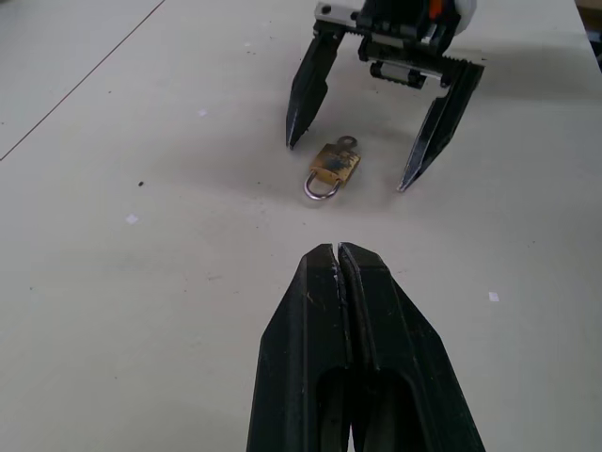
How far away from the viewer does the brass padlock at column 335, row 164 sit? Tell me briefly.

I'd estimate 222 millimeters.

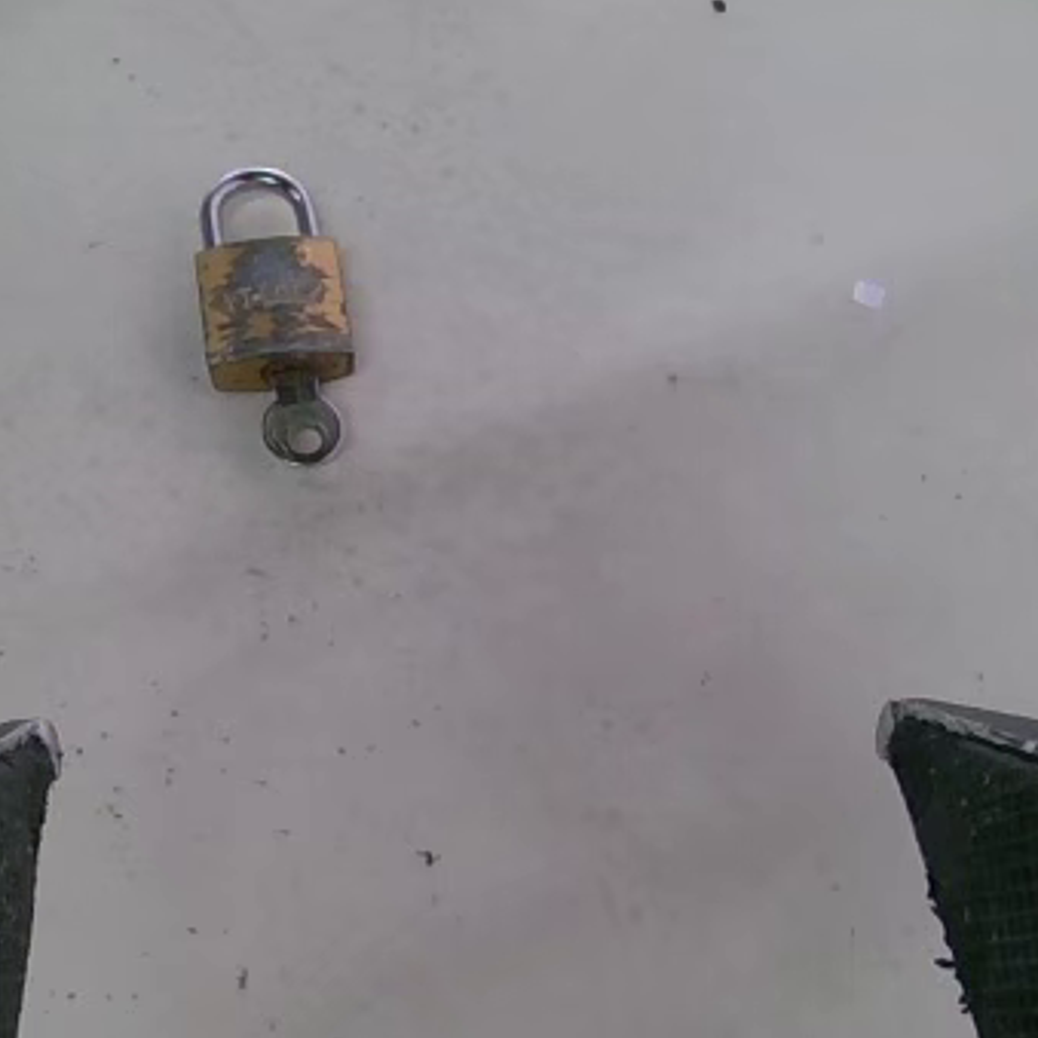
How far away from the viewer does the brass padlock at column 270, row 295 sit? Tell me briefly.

I'd estimate 201 millimeters.

